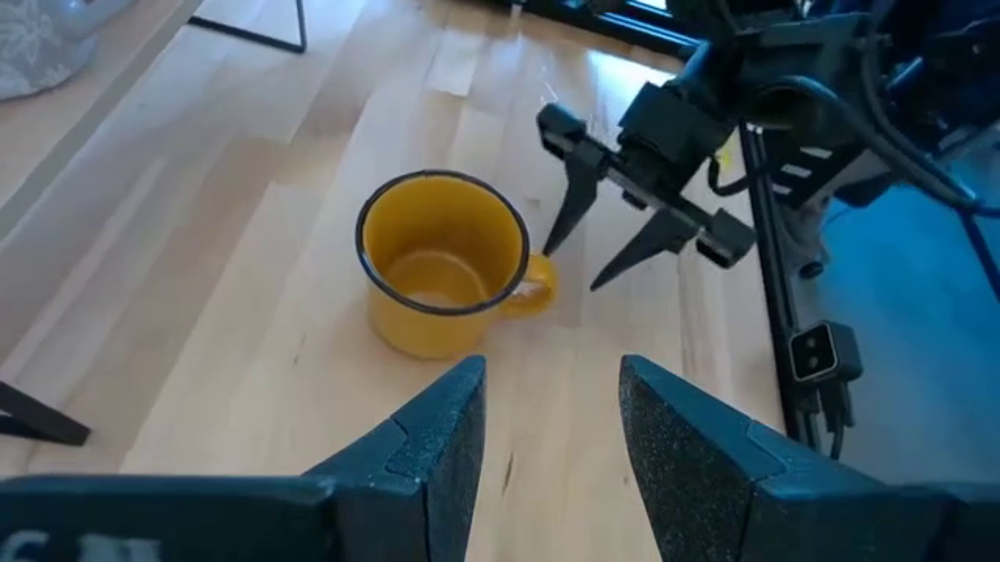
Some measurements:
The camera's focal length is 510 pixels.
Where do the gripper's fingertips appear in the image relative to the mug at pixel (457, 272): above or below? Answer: The gripper's fingertips appear below the mug at pixel (457, 272) in the image.
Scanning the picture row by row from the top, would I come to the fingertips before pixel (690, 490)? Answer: Yes.
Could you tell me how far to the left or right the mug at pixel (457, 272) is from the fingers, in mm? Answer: That's 50 millimetres to the left.
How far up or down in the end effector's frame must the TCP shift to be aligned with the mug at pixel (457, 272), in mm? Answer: Move 76 millimetres down.
